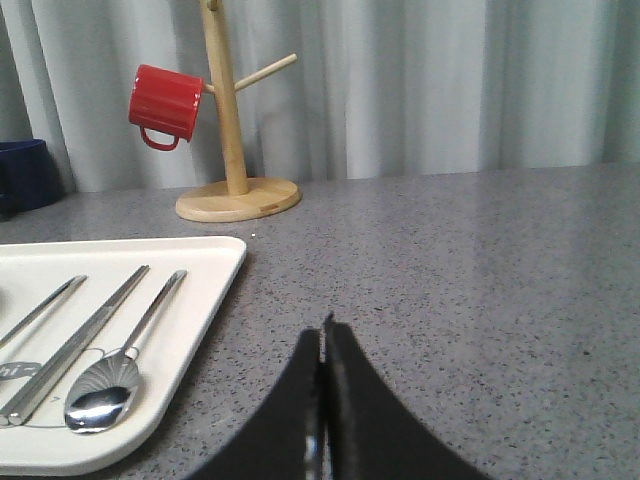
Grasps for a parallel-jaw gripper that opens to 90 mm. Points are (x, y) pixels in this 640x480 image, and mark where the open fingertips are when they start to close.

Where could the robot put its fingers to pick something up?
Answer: [[118, 338], [161, 337]]

